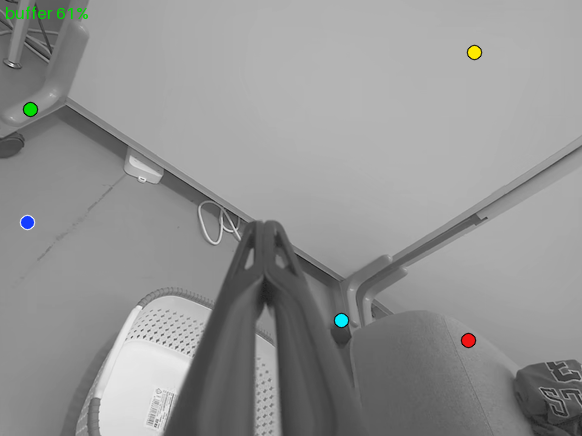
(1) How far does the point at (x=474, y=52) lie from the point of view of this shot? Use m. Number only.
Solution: 0.565
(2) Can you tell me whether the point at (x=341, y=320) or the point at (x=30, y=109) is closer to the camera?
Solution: point at (x=30, y=109)
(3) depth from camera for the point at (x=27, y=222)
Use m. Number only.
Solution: 0.491
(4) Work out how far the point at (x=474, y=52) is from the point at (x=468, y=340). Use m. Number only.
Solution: 0.563
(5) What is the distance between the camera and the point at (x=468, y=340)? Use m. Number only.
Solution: 0.607
